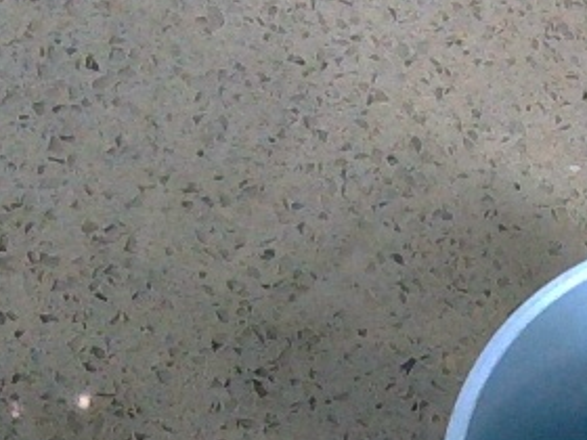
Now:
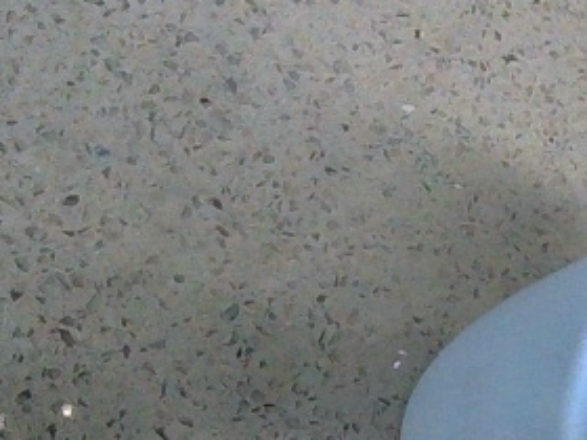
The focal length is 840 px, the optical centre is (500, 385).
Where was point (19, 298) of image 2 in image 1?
[221, 346]
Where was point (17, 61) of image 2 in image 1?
[228, 116]
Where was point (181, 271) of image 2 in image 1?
[366, 322]
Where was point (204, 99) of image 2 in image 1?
[392, 155]
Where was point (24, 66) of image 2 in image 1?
[233, 120]
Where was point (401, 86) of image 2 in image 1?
[569, 146]
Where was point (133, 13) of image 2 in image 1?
[331, 71]
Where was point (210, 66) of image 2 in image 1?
[398, 123]
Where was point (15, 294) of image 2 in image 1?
[218, 341]
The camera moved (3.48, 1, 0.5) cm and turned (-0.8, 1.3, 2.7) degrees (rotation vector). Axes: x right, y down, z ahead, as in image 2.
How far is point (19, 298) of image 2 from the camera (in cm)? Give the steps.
Same point in image 1: (221, 346)
Lens distortion: small
With the camera's turn undone = (221, 346) rotated by (0.8, -1.3, -2.7) degrees = (198, 348)
Disparity in x = 198 - 19 = 179 px
Pixels from centre = 198 - 500 = -302 px
Depth = (focal length * move right - pixels from centre * move ahead) / disparity = (840 * 3.48 - (-302) * 0.5) / 179 = (2923.2 - (-151)) / 179 = 3074.2 / 179 = 17.2 cm
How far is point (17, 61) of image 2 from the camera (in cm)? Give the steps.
Same point in image 1: (228, 116)
Lens distortion: too large to triangulate
Estimated depth ≈ 17.3 cm
